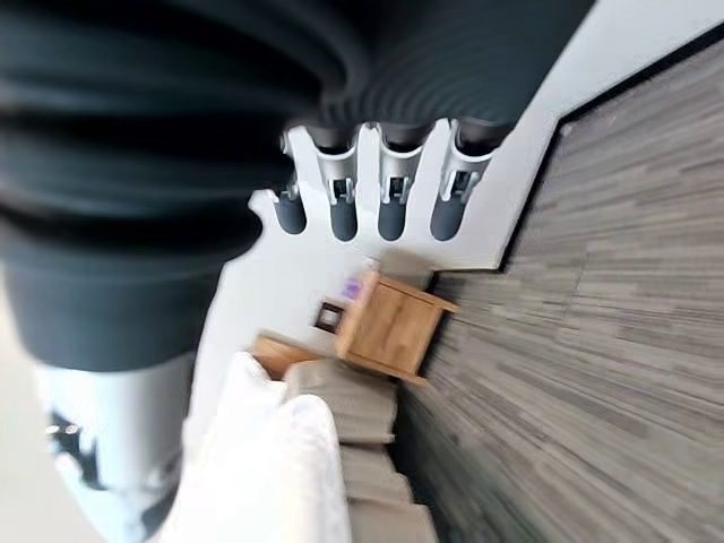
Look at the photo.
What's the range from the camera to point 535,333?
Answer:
1084 mm
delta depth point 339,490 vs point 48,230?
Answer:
657 mm
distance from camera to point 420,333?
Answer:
1564 mm
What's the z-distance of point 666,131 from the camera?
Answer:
934 mm
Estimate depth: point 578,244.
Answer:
1067 mm
